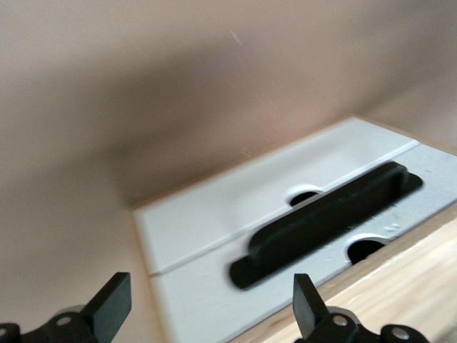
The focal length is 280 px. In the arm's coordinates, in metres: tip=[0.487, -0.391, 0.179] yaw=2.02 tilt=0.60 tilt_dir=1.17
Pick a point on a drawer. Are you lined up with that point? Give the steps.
Drawer: at (235, 214)
Spot straight below the gripper: (152, 155)
Error right in the picture ≈ 0.065 m
Error up in the picture ≈ -0.049 m
Picture right, in the arm's axes = (cos(yaw), sin(yaw)) = (cos(2.02), sin(2.02)) = (-0.434, 0.901)
Picture up, in the arm's axes = (-sin(yaw), cos(yaw)) = (-0.901, -0.434)
Move = error right × picture right + error up × picture up = 0.065 × (-0.434, 0.901) + (-0.049) × (-0.901, -0.434) = (0.016, 0.080) m
Target = tip + move = (0.487, -0.391) + (0.016, 0.080) = (0.503, -0.311) m
Distance to move = √(0.016² + 0.080²) = 0.082 m
Lined up (within 0.02 m)? 0.082 ≥ 0.02, so no
